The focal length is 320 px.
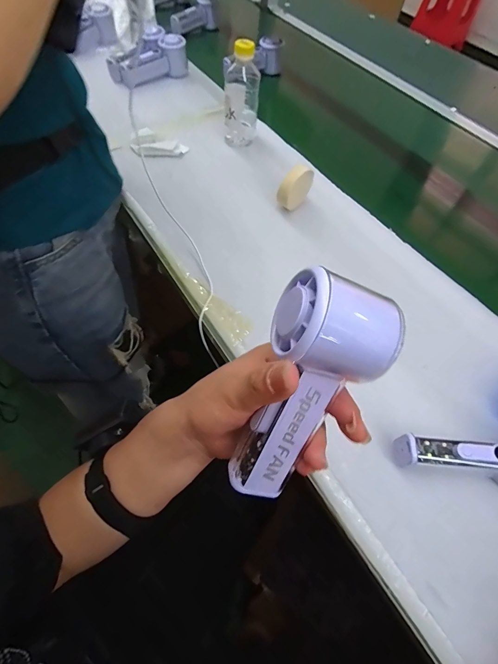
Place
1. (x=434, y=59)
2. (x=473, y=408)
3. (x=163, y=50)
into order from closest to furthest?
(x=473, y=408)
(x=163, y=50)
(x=434, y=59)

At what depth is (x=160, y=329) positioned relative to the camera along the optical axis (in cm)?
90.4

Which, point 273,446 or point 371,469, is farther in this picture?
point 371,469

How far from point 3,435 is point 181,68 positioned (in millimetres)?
1155

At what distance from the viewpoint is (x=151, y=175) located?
536mm

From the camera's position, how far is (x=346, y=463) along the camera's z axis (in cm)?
33.9

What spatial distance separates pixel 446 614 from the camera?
27.0 centimetres

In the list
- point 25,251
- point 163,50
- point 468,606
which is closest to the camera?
point 468,606

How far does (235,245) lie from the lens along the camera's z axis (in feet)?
2.10

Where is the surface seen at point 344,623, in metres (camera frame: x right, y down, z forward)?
(0.169, 0.516, 0.571)

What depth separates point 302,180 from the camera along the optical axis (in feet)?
1.58

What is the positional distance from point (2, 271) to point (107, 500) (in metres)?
0.25

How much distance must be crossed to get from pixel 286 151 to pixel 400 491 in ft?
1.88

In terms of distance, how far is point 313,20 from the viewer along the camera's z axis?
1.07 meters

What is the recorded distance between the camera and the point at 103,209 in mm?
397

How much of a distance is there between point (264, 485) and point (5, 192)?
1.086 ft

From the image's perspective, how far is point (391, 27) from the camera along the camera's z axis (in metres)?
1.21

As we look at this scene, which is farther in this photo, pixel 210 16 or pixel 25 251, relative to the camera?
pixel 210 16

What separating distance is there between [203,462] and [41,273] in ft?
0.88

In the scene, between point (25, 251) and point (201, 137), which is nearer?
point (25, 251)

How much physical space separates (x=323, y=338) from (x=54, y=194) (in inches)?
12.57

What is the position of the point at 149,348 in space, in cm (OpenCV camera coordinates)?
(-28.3, 4.7, 91.3)

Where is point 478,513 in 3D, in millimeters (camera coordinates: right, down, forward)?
(224, 178, 315)
